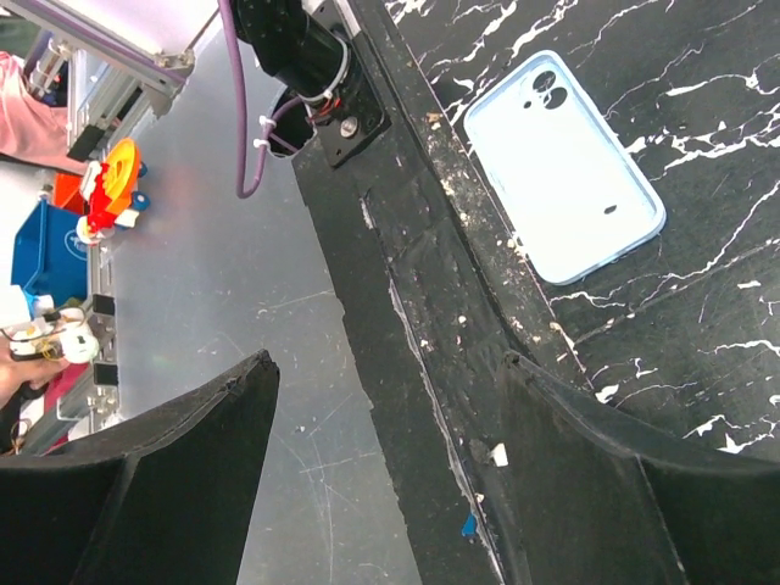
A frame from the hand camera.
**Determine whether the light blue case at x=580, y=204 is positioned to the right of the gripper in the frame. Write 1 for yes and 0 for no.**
1

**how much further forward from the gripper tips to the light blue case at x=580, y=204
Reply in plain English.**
The light blue case at x=580, y=204: 15 cm.

